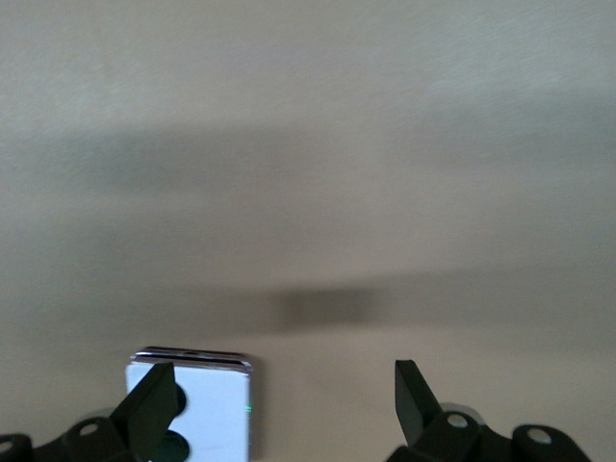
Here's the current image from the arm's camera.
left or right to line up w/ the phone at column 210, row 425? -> Relative to the end effector, the phone at column 210, row 425 falls on the left.
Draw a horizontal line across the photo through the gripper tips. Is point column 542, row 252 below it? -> No.
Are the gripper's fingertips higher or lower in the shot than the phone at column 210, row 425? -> In the shot, the gripper's fingertips appear higher than the phone at column 210, row 425.
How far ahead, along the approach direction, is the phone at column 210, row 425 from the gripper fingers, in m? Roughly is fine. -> Along where the gripper points, the separation between its tips and the phone at column 210, row 425 is 0.06 metres.
